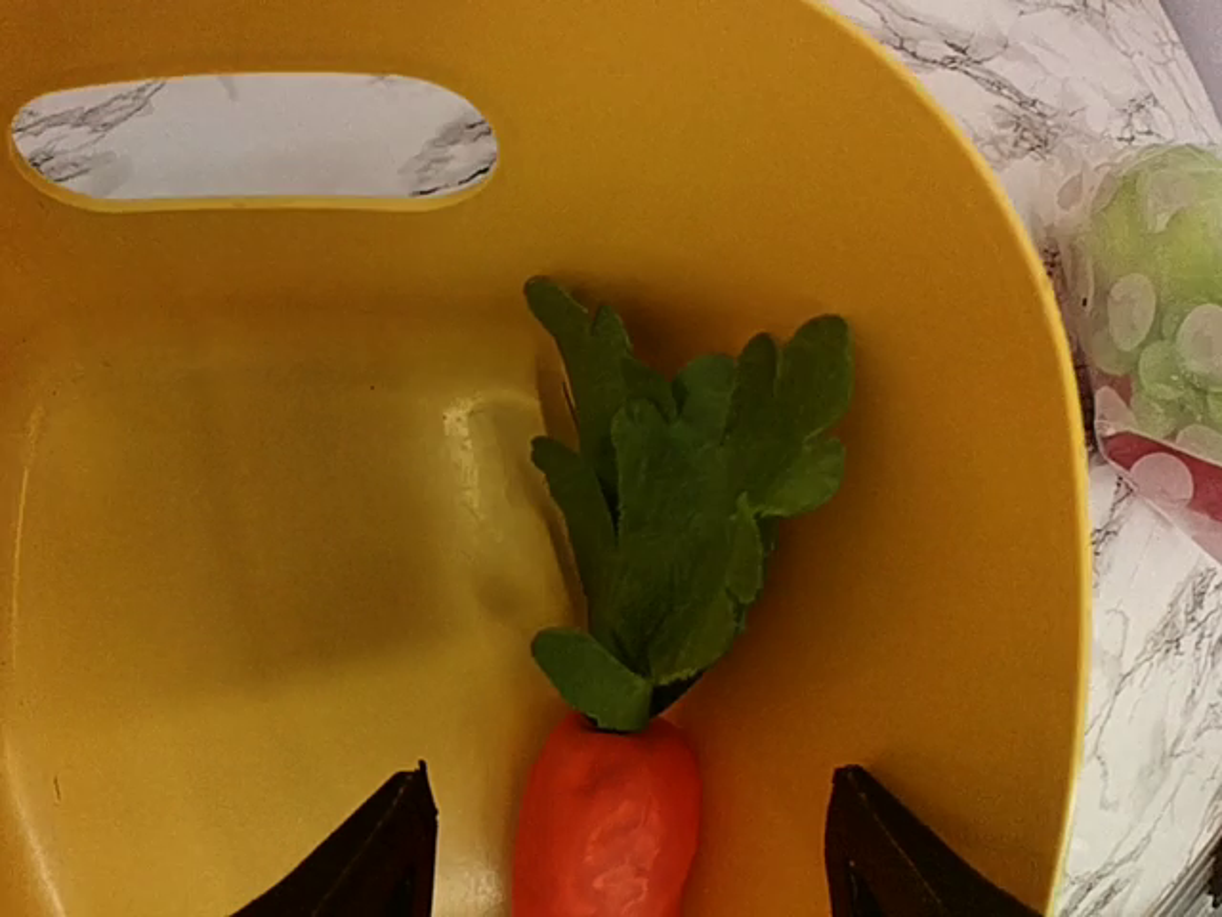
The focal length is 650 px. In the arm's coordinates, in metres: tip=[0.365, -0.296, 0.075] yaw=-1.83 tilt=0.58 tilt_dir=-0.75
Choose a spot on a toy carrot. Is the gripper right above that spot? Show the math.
Toy carrot: pixel (608, 841)
Going straight down, the gripper lands at: (586, 749)
Error right in the picture ≈ 0.003 m
Error up in the picture ≈ -0.019 m
Picture right, in the arm's axes = (cos(yaw), sin(yaw)) = (cos(-1.83), sin(-1.83)) = (-0.256, -0.967)
Picture up, in the arm's axes = (-sin(yaw), cos(yaw)) = (0.967, -0.256)
Move = error right * picture right + error up * picture up = 0.003 * (-0.256, -0.967) + (-0.019) * (0.967, -0.256) = (-0.019, 0.002) m
Target = tip + move = (0.365, -0.296) + (-0.019, 0.002) = (0.346, -0.294) m
Length of the move = sqrt((-0.019)^2 + 0.002^2) = 0.019 m
Lined up (within 0.02 m)? 0.019 < 0.02, so yes
